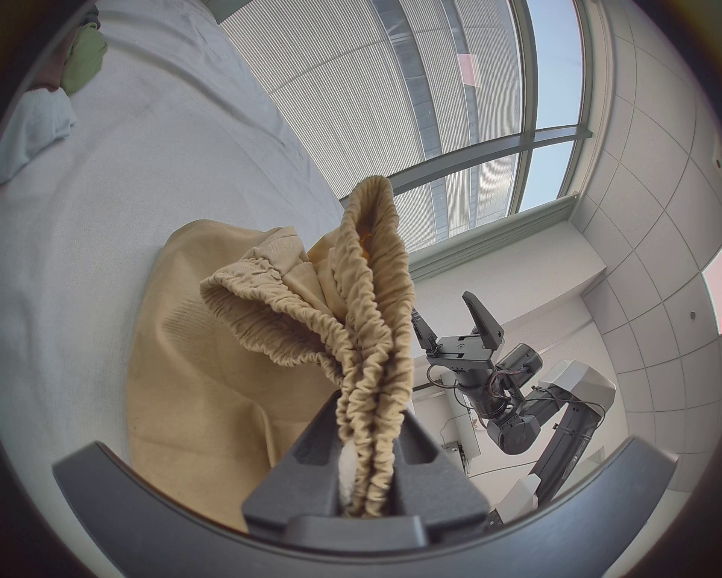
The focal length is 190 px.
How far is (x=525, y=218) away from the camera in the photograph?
1.541 m

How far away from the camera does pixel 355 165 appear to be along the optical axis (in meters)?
1.133

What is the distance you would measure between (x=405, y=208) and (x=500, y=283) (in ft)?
4.164

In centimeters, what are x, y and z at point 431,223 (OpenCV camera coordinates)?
(63.3, -58.9, 163.2)

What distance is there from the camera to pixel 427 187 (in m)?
1.306

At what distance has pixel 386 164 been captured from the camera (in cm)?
117.3

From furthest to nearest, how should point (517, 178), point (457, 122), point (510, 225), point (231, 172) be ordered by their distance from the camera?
point (510, 225) > point (517, 178) > point (457, 122) > point (231, 172)

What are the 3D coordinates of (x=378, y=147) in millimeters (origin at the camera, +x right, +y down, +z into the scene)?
(113, -899, 1061)

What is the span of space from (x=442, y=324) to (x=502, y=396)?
67.12 inches

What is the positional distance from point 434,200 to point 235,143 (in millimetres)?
1480

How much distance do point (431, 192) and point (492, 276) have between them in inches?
44.49

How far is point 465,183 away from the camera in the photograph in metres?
1.326

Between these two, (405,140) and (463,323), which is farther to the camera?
(463,323)

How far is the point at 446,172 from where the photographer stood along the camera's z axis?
3.827 feet

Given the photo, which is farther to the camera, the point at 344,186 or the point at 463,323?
the point at 463,323

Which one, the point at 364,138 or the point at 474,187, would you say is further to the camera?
the point at 474,187

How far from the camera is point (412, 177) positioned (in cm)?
120.5

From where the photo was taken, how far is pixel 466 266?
6.361 ft

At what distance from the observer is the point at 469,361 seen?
0.213 metres

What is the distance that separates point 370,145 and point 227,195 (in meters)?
1.123

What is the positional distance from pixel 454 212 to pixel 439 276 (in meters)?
0.699

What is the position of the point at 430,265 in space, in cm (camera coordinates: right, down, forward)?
(68.1, -23.5, 185.4)

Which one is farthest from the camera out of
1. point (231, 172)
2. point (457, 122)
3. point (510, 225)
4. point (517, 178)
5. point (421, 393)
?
point (421, 393)
